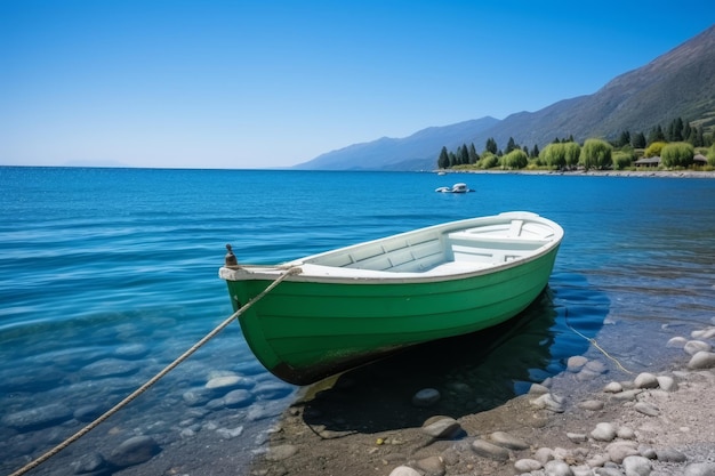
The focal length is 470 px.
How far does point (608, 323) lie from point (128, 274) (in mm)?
13851

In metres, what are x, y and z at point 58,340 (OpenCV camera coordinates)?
(-5.95, 2.05, 9.34)

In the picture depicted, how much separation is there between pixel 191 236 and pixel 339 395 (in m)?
19.4

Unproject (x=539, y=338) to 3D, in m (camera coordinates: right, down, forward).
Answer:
(3.58, 1.98, 9.23)

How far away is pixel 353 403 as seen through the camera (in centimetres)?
654

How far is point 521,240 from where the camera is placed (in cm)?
1131

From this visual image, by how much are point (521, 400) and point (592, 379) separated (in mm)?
1503

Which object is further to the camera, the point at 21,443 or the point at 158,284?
the point at 158,284

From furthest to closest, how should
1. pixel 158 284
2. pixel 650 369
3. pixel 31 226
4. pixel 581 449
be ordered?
pixel 31 226 > pixel 158 284 > pixel 650 369 > pixel 581 449

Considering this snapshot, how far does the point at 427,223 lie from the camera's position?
33.5 m

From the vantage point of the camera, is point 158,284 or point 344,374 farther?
point 158,284

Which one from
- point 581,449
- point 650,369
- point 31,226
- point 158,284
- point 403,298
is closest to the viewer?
point 581,449

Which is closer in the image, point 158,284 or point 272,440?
point 272,440

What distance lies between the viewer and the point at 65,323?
10391 millimetres

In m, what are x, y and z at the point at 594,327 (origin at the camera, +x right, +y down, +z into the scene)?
(4.99, 1.88, 9.89)

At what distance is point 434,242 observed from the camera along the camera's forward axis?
1179cm

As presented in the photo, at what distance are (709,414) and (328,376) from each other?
4.94m

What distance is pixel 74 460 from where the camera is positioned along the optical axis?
214 inches

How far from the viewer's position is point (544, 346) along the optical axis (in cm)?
882

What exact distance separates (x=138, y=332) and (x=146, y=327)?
0.37 m

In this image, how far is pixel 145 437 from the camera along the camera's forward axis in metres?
5.82

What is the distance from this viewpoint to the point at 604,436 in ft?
17.9

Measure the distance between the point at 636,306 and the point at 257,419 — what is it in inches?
376
